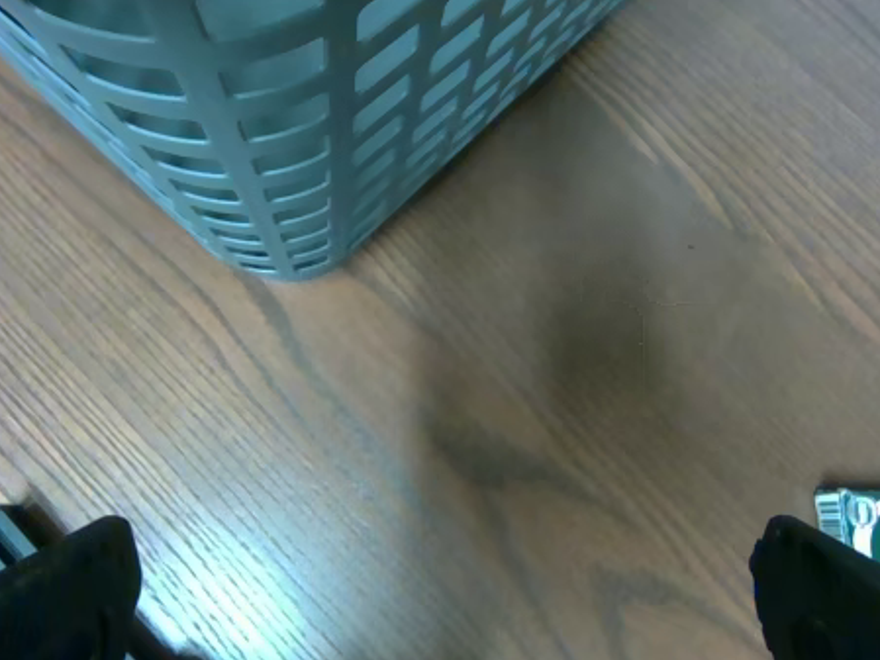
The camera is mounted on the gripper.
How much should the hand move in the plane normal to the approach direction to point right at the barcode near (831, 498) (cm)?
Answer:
right by 20.9, then down by 15.6
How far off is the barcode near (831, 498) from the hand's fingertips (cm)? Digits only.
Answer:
32.5
